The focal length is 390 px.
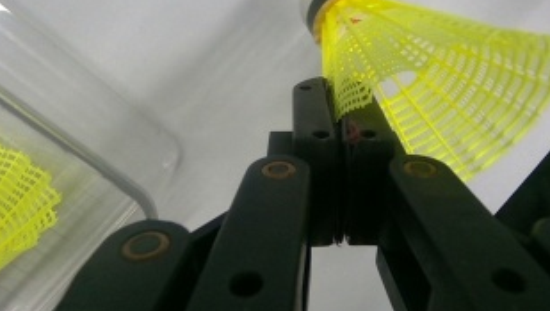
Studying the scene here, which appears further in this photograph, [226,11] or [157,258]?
[226,11]

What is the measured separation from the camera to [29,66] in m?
0.153

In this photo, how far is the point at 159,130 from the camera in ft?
0.545

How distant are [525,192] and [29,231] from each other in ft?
0.958

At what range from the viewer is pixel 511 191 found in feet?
0.649

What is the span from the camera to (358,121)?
93mm

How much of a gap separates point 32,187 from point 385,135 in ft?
0.458

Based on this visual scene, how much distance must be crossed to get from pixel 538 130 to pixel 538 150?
0.43 inches

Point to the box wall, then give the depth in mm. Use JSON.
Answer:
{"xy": [45, 111], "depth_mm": 158}

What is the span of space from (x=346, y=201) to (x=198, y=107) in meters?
0.097

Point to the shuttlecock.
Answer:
[429,71]

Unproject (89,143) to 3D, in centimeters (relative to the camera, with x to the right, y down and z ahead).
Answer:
(-7.5, -0.5, 16.3)

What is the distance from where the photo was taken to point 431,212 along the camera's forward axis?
6.4cm

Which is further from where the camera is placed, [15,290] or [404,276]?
[15,290]

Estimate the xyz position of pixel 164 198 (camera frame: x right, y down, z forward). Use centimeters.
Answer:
(-4.8, 1.8, 17.4)

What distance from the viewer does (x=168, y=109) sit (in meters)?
0.164

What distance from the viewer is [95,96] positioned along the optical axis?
15.9 cm

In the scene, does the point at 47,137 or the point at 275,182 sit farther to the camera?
the point at 47,137

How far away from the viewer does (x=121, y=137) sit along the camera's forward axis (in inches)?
6.48
